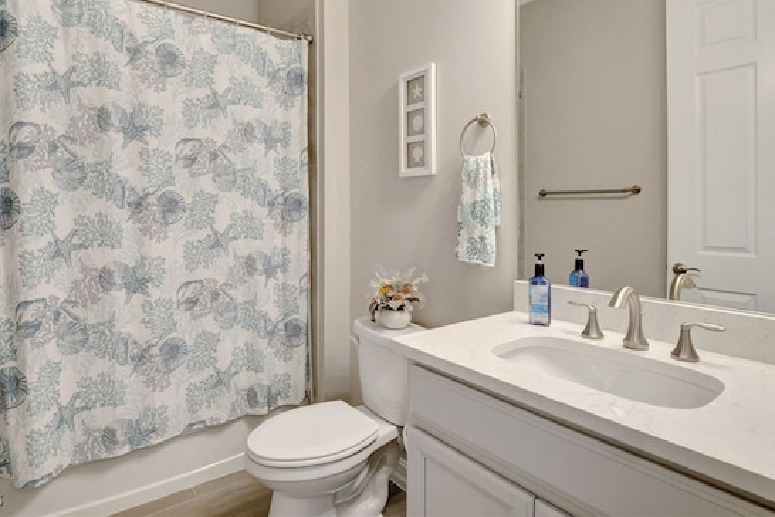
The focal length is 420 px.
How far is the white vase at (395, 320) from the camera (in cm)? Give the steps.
Opposite edges: (374, 317), (411, 319)
Real size ≈ 14.4 cm
Size in the image = sqrt((411 - 374)^2 + (319 - 317)^2) = 37 px
Depth = focal length * real size / size in the image = 420 * 14.4 / 37 = 163.5 cm
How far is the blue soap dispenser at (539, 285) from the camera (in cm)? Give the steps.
Opposite edges: (539, 253), (539, 325)
Real size ≈ 21.0 cm
Size in the image = 325 - 253 = 72 px
Depth = focal length * real size / size in the image = 420 * 21.0 / 72 = 122.5 cm
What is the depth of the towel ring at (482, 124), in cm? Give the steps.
Opposite edges: (488, 113), (488, 152)
Real size ≈ 13.3 cm
Size in the image = 152 - 113 = 39 px
Depth = focal length * real size / size in the image = 420 * 13.3 / 39 = 143.2 cm
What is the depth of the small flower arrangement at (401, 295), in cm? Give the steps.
Opposite edges: (371, 295), (423, 295)
Real size ≈ 20.4 cm
Size in the image = 423 - 371 = 52 px
Depth = focal length * real size / size in the image = 420 * 20.4 / 52 = 164.8 cm
